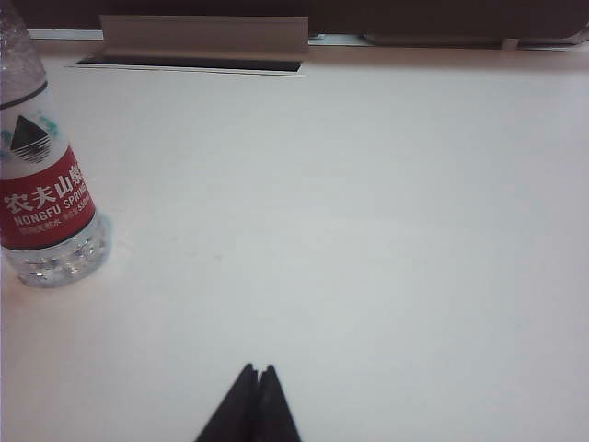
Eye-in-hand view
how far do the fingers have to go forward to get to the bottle about 15.9cm
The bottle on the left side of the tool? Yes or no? yes
